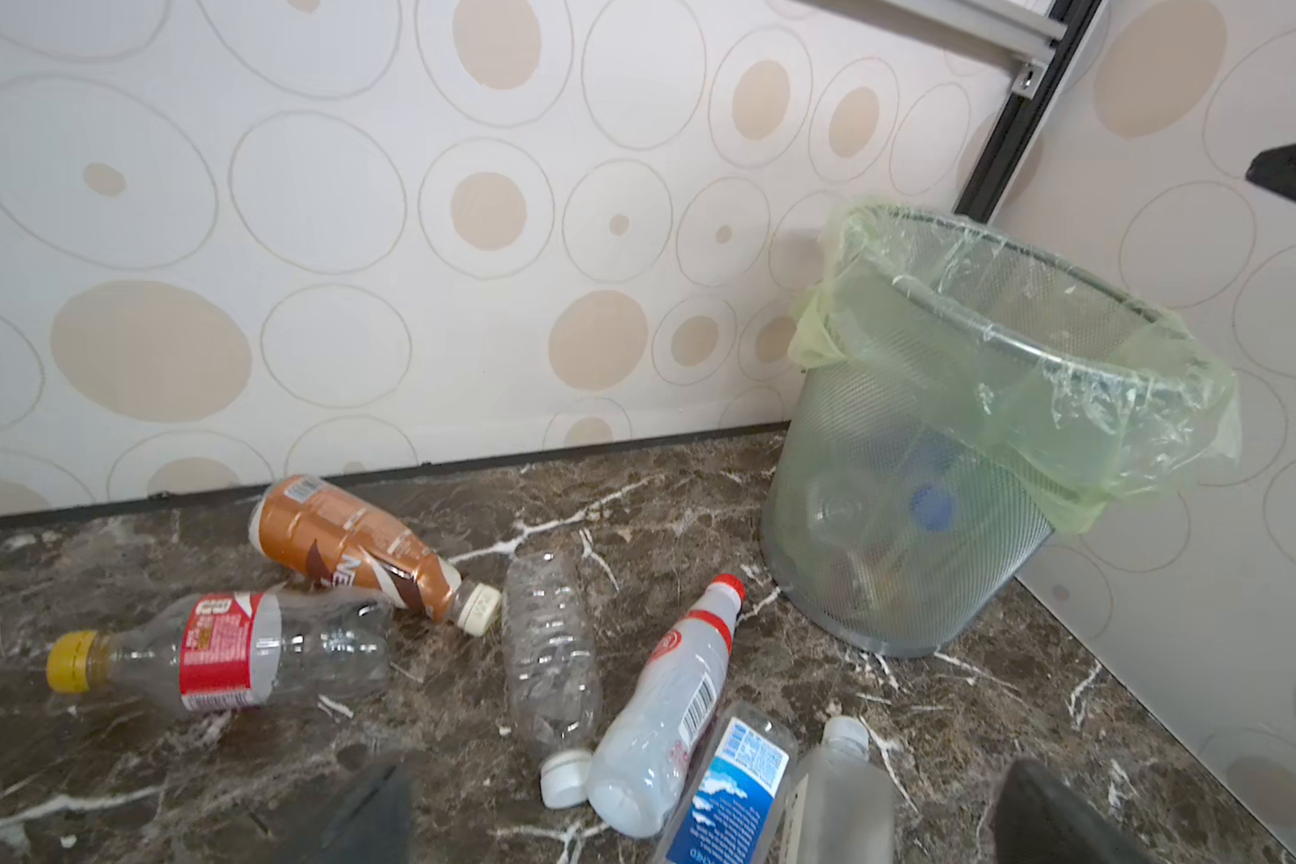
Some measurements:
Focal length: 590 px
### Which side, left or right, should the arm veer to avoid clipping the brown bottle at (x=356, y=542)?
Right.

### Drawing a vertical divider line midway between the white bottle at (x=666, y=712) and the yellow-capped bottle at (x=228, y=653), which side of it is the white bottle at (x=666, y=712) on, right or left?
Right.

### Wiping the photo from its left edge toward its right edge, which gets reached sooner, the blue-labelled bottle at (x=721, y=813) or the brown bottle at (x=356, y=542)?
The brown bottle.

